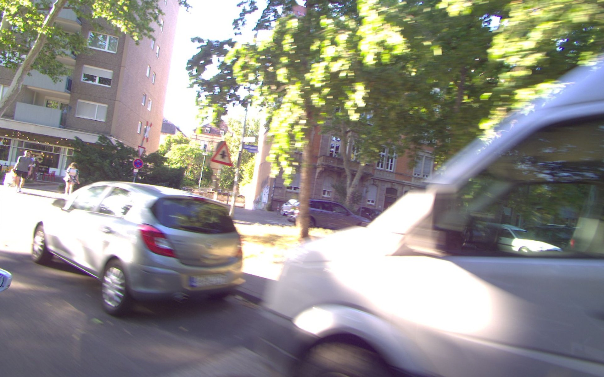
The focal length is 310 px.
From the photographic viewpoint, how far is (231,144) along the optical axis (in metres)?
67.5

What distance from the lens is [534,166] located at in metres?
1.50

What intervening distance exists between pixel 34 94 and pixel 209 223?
30727mm

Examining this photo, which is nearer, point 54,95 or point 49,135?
point 49,135

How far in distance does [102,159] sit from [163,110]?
2004 centimetres

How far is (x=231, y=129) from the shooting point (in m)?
68.4

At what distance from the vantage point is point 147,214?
141 inches

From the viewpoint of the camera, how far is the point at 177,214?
3.77 metres

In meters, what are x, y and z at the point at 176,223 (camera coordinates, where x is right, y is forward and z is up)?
(-1.50, 3.66, -0.30)

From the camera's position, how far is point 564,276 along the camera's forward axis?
8.62ft

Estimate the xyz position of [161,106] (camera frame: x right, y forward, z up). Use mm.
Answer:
(-16767, 36650, 10347)

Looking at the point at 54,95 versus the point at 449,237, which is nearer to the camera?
the point at 449,237

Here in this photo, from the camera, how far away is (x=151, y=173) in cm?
2004

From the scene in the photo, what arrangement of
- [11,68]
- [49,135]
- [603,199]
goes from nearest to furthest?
[603,199], [11,68], [49,135]

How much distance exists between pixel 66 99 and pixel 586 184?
33.2 m

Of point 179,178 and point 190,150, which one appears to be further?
point 190,150

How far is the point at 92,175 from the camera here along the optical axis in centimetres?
1906

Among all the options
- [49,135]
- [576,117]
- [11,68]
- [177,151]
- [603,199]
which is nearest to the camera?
[576,117]

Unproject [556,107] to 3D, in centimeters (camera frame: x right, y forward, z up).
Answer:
(122, 150, 42)

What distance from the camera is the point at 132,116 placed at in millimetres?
28652

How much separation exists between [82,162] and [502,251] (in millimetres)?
22540

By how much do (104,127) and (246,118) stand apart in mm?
18406

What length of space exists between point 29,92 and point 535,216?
3389 cm
